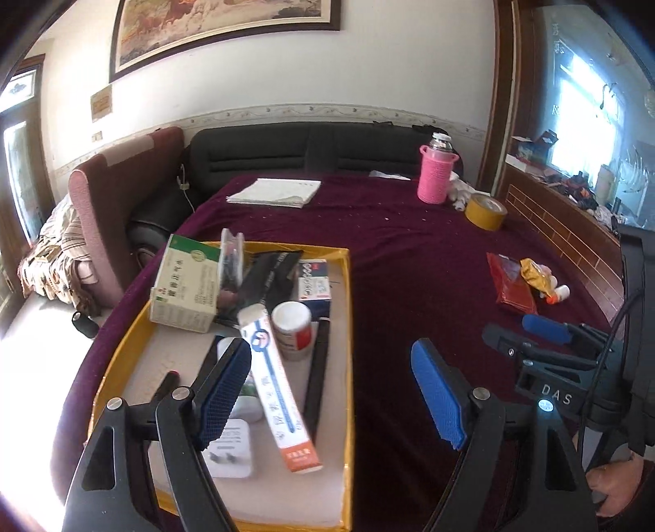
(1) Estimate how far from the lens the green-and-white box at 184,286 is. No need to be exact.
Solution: 226 millimeters
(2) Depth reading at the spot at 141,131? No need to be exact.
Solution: 1311 millimeters
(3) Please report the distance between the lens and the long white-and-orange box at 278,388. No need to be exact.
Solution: 172 millimeters
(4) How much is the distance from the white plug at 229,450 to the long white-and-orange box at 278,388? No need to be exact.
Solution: 63 millimeters
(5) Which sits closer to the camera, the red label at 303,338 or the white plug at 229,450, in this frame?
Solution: The white plug
